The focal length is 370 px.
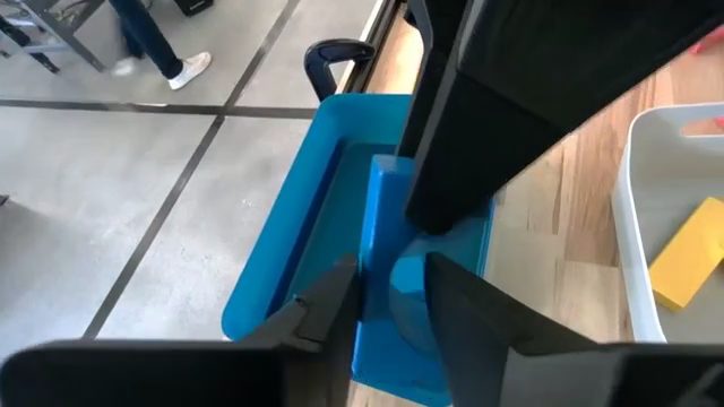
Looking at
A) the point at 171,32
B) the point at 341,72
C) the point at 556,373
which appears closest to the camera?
the point at 556,373

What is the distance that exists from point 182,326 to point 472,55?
4.966 ft

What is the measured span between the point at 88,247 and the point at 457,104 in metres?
2.111

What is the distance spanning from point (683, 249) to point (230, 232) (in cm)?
147.3

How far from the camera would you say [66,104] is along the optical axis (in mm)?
2564

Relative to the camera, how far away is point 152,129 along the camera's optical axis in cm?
208.7

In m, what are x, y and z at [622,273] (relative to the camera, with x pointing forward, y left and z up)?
(0.278, -0.198, -0.051)

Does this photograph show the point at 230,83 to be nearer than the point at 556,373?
No

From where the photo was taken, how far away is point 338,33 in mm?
2056

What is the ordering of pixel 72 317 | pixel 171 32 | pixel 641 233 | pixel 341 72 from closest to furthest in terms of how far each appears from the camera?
pixel 641 233
pixel 341 72
pixel 72 317
pixel 171 32

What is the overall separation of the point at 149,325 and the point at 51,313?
558mm

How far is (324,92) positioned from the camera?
52.5 cm

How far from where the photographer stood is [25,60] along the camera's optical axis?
127.58 inches

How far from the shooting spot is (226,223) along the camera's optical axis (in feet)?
5.042

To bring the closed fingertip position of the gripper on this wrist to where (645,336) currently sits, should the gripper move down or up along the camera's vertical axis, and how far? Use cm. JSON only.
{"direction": "down", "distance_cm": 6.3}

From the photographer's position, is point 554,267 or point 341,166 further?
point 341,166

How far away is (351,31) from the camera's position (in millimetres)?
2036

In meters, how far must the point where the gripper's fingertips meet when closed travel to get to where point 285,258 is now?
0.255

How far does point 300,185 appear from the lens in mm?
359

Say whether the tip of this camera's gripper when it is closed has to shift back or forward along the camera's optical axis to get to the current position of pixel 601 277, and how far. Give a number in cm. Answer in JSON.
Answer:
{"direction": "forward", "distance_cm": 17.1}

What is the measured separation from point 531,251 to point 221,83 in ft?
7.268

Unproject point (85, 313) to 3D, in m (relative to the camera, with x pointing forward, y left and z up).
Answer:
(1.502, 1.157, -0.444)

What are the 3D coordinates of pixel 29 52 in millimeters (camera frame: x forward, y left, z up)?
(3036, 2797, 1290)

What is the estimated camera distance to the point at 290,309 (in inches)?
2.74

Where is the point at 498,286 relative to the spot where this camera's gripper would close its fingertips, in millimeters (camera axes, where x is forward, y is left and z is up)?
(191, -100, -47)

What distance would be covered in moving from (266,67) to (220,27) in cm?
75.4
